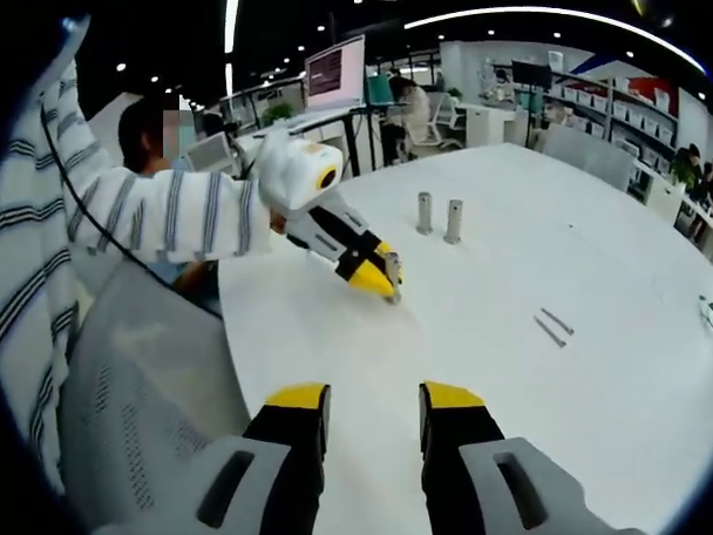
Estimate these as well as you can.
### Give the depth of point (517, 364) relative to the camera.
approximately 192 mm

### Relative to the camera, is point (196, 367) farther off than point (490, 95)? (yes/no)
no

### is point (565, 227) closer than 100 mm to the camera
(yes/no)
no

